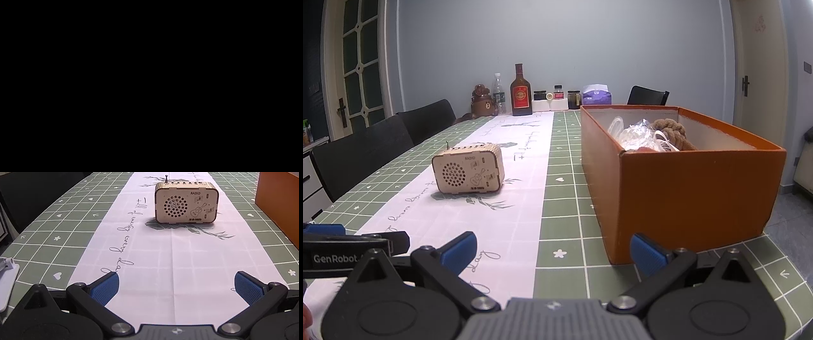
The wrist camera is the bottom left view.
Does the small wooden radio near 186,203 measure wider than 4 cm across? yes
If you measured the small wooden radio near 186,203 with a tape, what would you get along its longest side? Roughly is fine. about 12 cm
